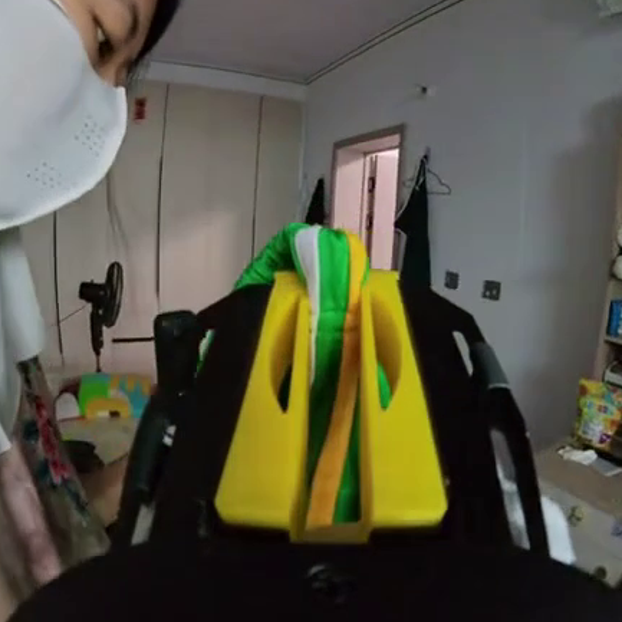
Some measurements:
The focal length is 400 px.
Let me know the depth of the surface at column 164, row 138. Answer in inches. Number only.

121.6

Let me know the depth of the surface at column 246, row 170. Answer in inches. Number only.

134.7

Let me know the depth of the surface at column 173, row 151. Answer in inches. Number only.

123.7

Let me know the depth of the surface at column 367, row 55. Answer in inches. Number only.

104.5

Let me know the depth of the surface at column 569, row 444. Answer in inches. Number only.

46.6

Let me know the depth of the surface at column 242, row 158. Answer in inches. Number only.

133.3

